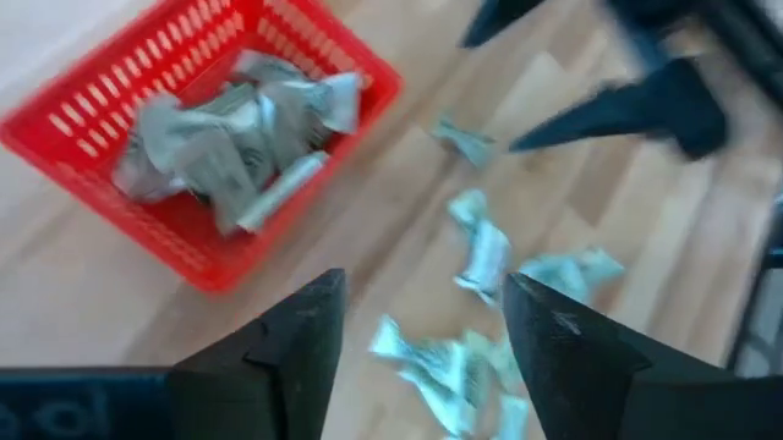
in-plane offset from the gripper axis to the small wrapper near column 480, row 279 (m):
0.05 right, 0.07 down
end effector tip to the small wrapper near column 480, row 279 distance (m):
0.17
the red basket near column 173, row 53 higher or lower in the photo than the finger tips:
higher
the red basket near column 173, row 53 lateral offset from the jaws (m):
0.13 left
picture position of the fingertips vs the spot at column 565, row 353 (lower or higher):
higher
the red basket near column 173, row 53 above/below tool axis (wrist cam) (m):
0.07 up
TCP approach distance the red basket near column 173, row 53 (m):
0.13
